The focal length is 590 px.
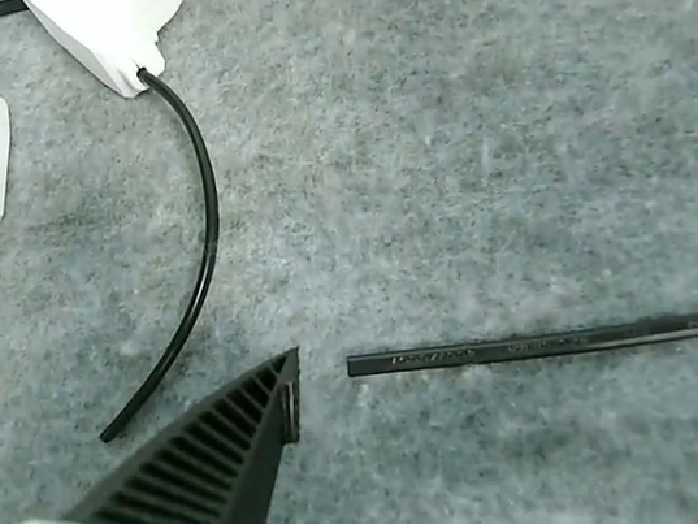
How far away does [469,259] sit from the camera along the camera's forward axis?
0.153 metres

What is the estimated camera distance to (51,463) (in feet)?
0.515

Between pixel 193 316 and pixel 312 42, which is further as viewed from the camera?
pixel 312 42

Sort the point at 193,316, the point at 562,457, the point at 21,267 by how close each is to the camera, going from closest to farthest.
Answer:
the point at 562,457, the point at 193,316, the point at 21,267

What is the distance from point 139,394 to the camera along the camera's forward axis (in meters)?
0.155

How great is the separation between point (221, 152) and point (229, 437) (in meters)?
0.101

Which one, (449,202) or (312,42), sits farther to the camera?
(312,42)

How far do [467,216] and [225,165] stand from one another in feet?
0.242

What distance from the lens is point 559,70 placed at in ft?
0.547

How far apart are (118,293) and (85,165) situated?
48 mm

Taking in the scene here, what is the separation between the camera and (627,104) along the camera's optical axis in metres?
0.160

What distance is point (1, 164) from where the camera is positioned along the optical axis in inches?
7.54

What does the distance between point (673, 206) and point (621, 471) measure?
0.065m

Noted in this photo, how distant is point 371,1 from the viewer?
0.187 metres

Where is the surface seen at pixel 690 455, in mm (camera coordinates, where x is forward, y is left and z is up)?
(129, -74, -42)

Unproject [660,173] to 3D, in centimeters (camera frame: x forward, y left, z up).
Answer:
(15.1, -7.8, 2.2)

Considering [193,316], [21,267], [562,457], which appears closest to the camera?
[562,457]

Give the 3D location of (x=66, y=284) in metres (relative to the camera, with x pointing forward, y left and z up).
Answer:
(0.175, 0.085, -0.007)

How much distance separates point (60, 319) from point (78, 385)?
2.2cm

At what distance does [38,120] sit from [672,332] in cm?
20.1

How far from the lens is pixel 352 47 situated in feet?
0.599

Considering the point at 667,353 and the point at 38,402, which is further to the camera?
the point at 38,402

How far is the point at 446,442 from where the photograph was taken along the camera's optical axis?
0.139 m
